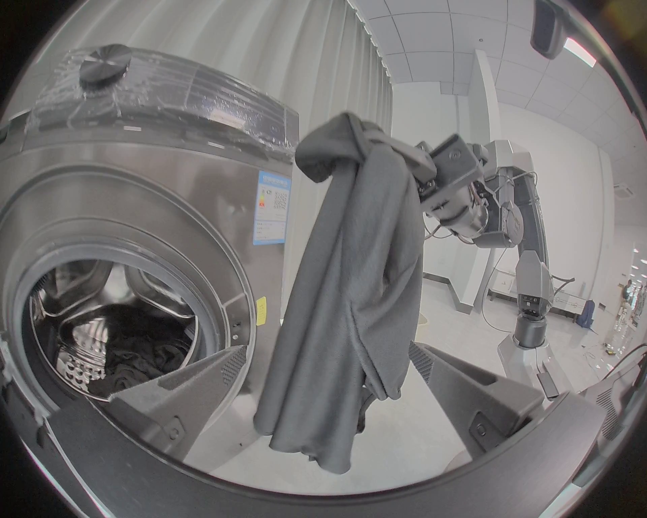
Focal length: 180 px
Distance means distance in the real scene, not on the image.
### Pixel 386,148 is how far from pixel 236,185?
188 mm

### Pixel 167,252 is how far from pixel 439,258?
2737 mm

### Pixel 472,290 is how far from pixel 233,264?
1879 mm

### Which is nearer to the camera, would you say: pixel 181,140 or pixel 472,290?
Pixel 181,140

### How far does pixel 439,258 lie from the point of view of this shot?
2200 mm

